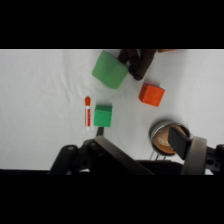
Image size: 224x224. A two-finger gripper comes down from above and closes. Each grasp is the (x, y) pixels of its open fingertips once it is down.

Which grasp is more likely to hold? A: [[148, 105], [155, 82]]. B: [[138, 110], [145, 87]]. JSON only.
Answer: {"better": "A", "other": "finger_hits_object"}

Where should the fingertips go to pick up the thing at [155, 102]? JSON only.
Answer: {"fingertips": [[147, 106], [155, 82]]}

